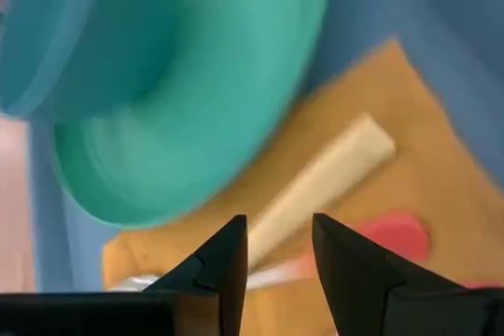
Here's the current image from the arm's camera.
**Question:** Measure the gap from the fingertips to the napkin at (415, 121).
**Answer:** 8.0 centimetres

